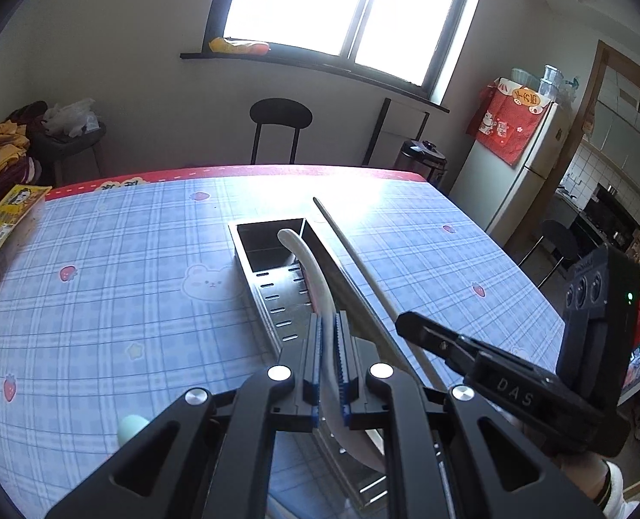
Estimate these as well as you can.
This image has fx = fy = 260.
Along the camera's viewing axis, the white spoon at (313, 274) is 14.0 centimetres out.
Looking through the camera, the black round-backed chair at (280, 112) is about 89.7 centimetres away.
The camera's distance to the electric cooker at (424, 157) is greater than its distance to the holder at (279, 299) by 89.9 centimetres.
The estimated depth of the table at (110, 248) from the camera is 24.5 centimetres.
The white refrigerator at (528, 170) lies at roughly 119.6 centimetres from the camera.
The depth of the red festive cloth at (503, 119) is 123.6 centimetres.
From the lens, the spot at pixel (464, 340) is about 13.1 centimetres away.
